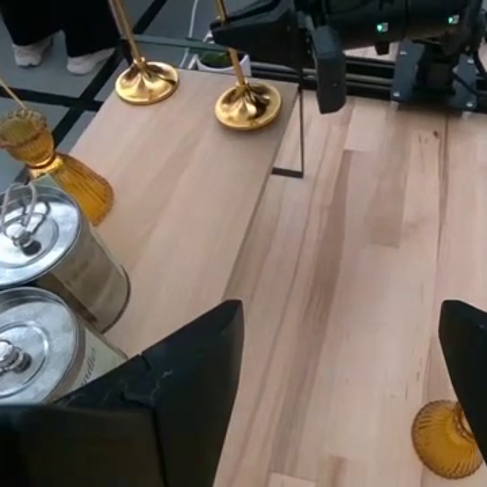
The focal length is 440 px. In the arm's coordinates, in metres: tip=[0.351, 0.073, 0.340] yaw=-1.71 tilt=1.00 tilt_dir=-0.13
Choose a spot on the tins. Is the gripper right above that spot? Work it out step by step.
Tins: at (30, 257)
Spot straight below the gripper: below the picture
Gap right in the picture ≈ -0.174 m
Gap up in the picture ≈ 0.099 m
Picture right, in the arm's axes = (cos(yaw), sin(yaw)) = (cos(-1.71), sin(-1.71)) = (-0.139, -0.990)
Picture up, in the arm's axes = (-sin(yaw), cos(yaw)) = (0.990, -0.139)
Move = gap right × picture right + gap up × picture up = -0.174 × (-0.139, -0.990) + 0.099 × (0.990, -0.139) = (0.122, 0.158) m
Target = tip + move = (0.351, 0.073) + (0.122, 0.158) = (0.473, 0.231) m
Length of the move = √(0.122² + 0.158²) = 0.200 m
Lined up (within 0.02 m)? 0.200 ≥ 0.02, so no
